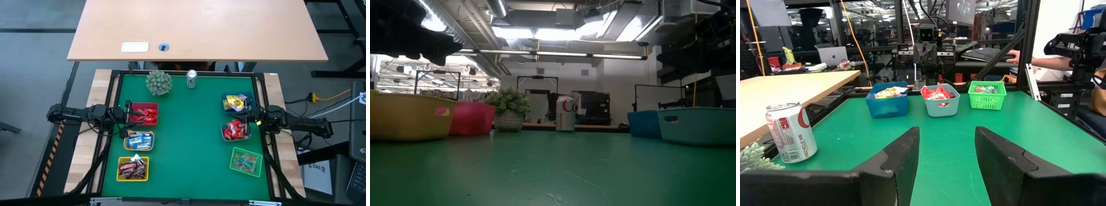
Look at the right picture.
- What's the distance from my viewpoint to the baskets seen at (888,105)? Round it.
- 55 cm
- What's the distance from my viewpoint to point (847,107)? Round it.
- 67 cm
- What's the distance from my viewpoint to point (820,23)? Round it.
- 280 cm
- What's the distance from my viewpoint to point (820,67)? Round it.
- 190 cm
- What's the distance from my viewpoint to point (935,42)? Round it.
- 58 cm
